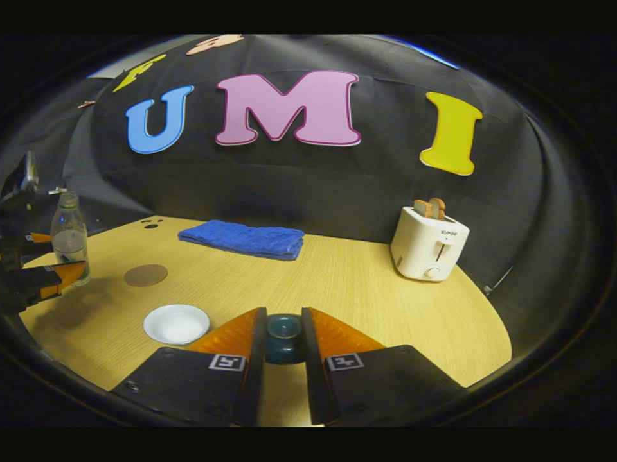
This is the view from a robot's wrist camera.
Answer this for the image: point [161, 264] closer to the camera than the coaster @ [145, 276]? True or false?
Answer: false
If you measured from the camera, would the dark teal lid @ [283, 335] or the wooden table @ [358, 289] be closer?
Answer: the dark teal lid
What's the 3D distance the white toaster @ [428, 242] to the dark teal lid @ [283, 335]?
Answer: 35.8 cm
